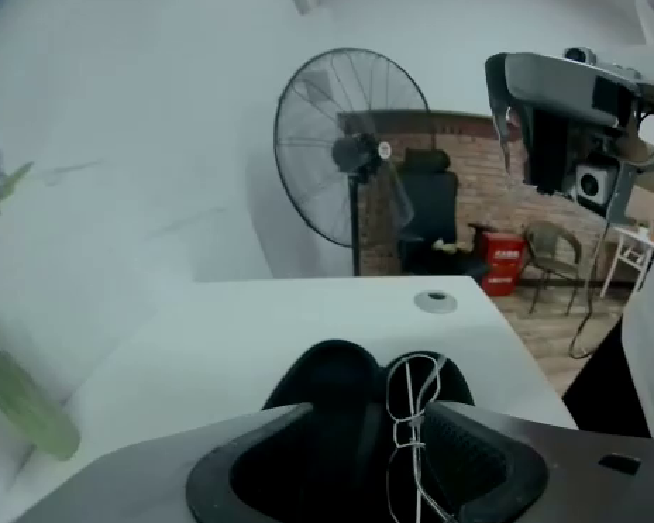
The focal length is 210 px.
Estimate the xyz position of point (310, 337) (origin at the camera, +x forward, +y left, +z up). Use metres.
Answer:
(0.271, 0.023, -0.100)

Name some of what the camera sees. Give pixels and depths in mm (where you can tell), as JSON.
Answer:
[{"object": "white tabletop", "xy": [265, 322], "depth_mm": 317}, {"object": "thin wire glasses", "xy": [408, 437]}, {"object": "pedestal fan", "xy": [351, 152]}]

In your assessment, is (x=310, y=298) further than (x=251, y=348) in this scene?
Yes

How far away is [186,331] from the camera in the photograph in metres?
0.318

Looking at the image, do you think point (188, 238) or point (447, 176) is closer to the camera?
point (188, 238)

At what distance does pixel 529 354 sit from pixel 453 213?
1.521m

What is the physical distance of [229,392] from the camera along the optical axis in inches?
7.89

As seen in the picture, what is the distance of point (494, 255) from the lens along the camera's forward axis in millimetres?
1347

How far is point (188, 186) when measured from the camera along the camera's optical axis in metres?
0.488

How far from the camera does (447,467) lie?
4.7cm

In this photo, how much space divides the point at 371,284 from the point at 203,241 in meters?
0.445

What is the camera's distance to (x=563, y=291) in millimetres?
1310

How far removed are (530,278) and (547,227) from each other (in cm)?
52.3

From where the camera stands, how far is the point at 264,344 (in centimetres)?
26.9

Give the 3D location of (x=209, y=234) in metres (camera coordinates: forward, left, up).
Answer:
(0.561, 0.316, 0.078)

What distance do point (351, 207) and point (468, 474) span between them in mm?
955

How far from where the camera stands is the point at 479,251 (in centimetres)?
138.7

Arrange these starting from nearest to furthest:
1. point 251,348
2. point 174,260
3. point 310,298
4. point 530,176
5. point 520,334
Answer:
point 530,176
point 251,348
point 310,298
point 174,260
point 520,334
